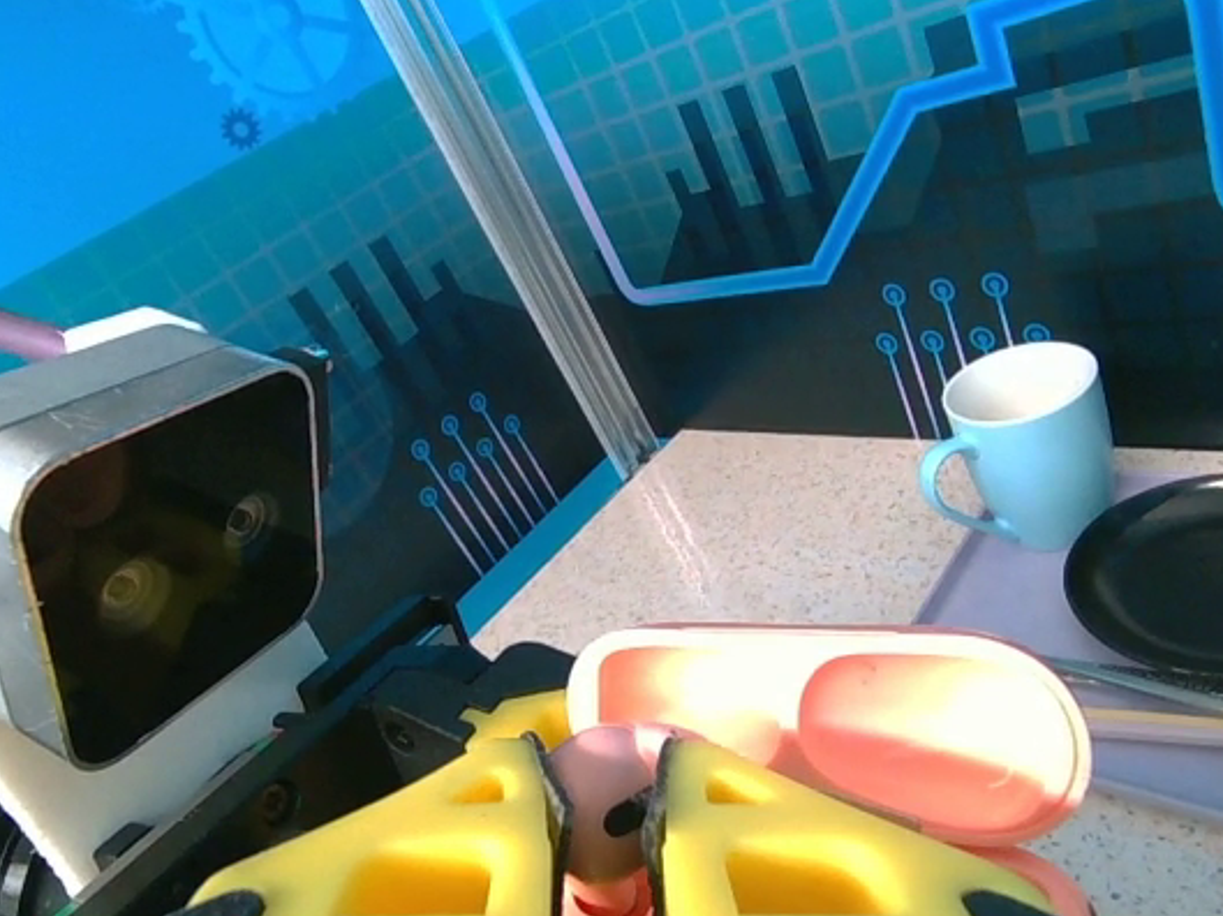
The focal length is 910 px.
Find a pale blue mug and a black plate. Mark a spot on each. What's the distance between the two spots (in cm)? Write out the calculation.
Pale blue mug: pixel (1032, 440), depth: about 48.7 cm
Black plate: pixel (1217, 567), depth: about 46.2 cm
Difference in the image plane: about 10.7 cm
Depth difference = 48.7 - 46.2 = 2.5 cm
Total distance = sqrt(difference in the image plane^2 + depth difference^2) = sqrt(10.7^2 + 2.5^2) = 11.0 cm
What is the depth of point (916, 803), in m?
0.10
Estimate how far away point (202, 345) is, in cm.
11.4
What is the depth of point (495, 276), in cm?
85.4
